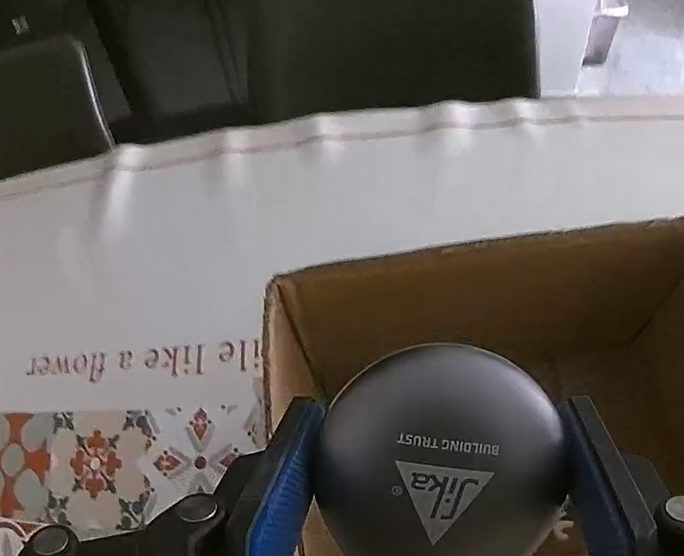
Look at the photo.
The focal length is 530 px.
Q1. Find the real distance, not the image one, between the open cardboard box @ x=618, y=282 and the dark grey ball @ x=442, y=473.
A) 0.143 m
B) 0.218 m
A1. B) 0.218 m

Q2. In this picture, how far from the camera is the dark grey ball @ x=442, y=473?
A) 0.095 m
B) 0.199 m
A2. A) 0.095 m

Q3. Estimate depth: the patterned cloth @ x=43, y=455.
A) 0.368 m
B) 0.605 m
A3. A) 0.368 m

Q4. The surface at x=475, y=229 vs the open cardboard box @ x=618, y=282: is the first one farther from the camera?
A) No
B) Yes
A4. B) Yes

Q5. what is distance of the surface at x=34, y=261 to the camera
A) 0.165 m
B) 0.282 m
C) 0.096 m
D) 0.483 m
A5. D) 0.483 m

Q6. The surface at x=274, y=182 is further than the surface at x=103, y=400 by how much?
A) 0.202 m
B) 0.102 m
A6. B) 0.102 m

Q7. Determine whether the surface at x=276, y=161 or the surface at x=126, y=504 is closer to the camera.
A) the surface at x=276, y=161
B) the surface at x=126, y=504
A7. B) the surface at x=126, y=504

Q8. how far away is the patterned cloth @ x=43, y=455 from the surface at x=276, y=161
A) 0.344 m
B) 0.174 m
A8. A) 0.344 m

